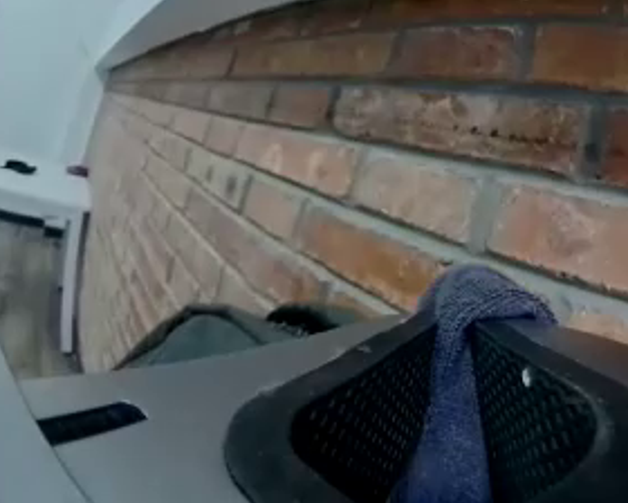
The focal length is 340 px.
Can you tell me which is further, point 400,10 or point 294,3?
point 294,3

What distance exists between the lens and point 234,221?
447 millimetres

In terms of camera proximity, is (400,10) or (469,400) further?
(400,10)

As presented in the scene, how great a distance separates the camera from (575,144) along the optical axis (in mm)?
147

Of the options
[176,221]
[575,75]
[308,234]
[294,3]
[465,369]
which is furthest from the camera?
[176,221]

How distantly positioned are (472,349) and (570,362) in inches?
1.42

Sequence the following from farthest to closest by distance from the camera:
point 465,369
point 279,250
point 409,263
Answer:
point 279,250 > point 409,263 > point 465,369

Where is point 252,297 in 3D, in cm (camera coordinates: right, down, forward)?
(-6.7, 5.0, 40.0)

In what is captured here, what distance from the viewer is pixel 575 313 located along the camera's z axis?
15.2 centimetres

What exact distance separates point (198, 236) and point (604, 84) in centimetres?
52.6

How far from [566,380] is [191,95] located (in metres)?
0.759

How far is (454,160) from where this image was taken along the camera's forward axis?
0.694ft

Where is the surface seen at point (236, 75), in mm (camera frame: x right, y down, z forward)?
(-136, -263, 509)

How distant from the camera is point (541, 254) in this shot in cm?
16.6

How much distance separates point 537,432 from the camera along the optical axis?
0.240ft

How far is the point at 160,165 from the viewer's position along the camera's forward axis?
751mm

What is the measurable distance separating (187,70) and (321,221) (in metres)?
0.638

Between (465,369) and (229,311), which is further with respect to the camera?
(229,311)

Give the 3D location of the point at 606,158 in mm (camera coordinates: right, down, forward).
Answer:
(156, -43, 133)

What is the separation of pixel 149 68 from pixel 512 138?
1351 mm

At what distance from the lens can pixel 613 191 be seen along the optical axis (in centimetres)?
13.2

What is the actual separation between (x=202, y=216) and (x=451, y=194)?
40.2 centimetres

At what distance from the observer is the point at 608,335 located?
5.42 inches
